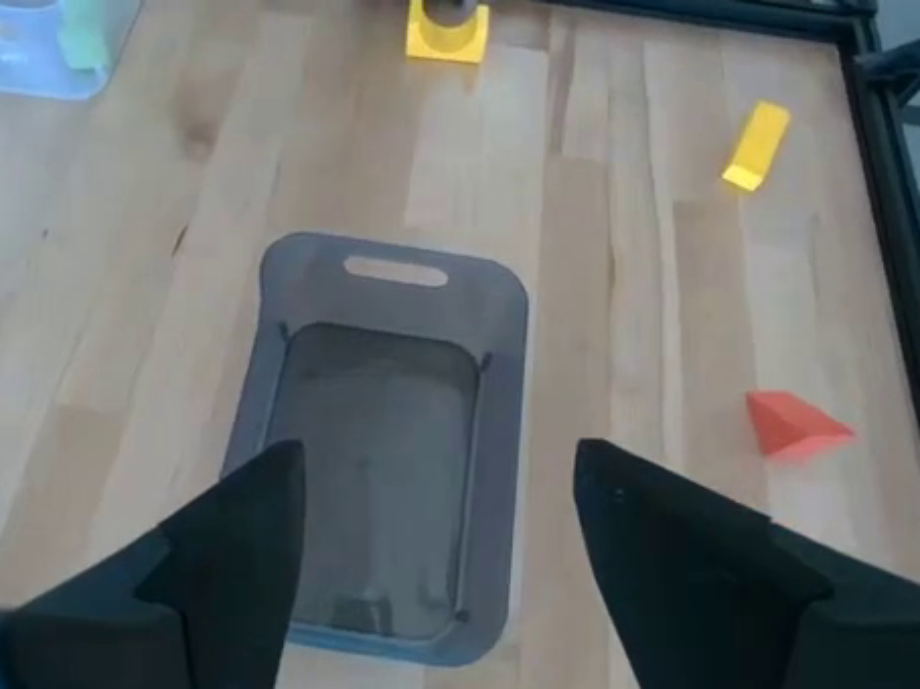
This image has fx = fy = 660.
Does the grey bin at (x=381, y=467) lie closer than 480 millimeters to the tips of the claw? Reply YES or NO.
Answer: YES
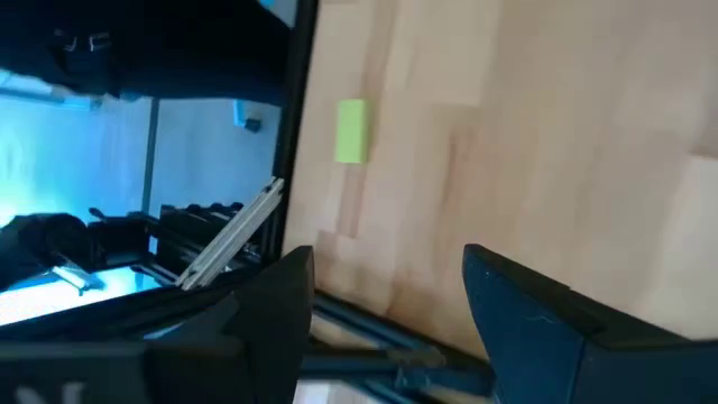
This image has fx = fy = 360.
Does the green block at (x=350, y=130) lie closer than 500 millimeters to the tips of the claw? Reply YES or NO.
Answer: YES
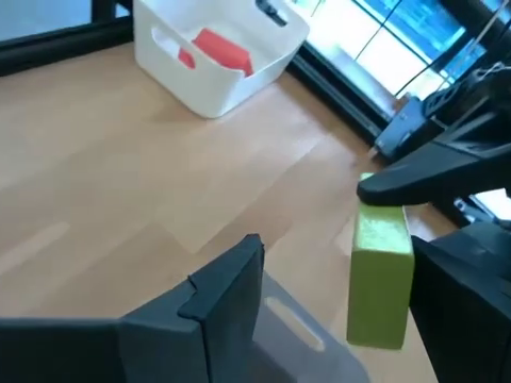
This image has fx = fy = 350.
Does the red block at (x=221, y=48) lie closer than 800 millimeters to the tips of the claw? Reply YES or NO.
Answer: YES
